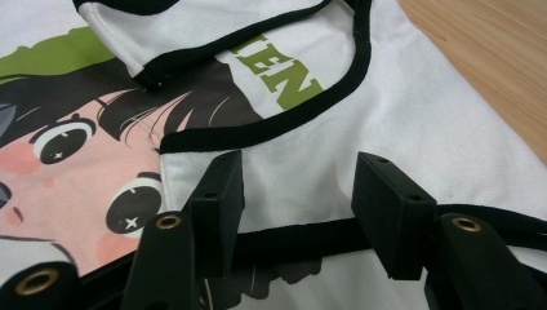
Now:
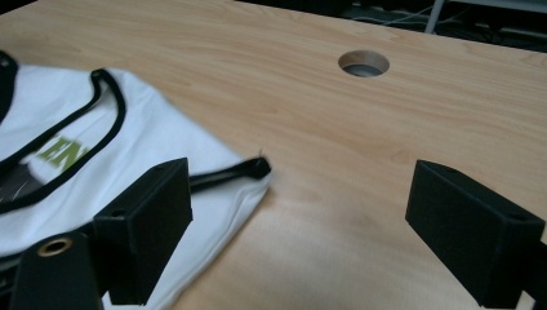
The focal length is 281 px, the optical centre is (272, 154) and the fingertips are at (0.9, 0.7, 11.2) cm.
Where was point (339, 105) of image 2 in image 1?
out of view
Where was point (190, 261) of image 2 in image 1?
out of view
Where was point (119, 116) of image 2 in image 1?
[361, 49]
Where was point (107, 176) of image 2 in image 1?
[358, 143]
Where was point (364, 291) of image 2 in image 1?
out of view
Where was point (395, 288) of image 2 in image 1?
out of view
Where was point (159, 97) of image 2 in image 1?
[431, 44]
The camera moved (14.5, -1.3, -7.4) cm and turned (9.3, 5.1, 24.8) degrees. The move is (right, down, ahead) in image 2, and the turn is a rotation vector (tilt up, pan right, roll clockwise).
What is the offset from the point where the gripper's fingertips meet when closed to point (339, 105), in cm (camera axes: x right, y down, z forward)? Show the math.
In image 1: out of view, so can't triangulate
Depth ≈ 24.2 cm
Right of the camera = (x - centre x) × depth / focal length = (339 - 272) × 24.2 / 281 = 5.8 cm
Down from the camera = (y - centre y) × depth / focal length = (105 - 154) × 24.2 / 281 = -4.2 cm
From the fingertips = (right, down, depth) - fingertips = (5.8, -4.2, 24.2) - (0.9, 0.7, 11.2) = (4.9, -4.9, 13.0) cm
If I closed now, would that point be between the fingertips? no
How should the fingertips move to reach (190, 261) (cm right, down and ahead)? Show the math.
In image 1: out of view, so can't triangulate
Depth ≈ 15.6 cm
Right of the camera = (x - centre x) × depth / focal length = (190 - 272) × 15.6 / 281 = -4.6 cm
Down from the camera = (y - centre y) × depth / focal length = (261 - 154) × 15.6 / 281 = 5.9 cm
From the fingertips = (right, down, depth) - fingertips = (-4.6, 5.9, 15.6) - (0.9, 0.7, 11.2) = (-5.5, 5.2, 4.4) cm
If I closed now, would that point be between the fingertips? no
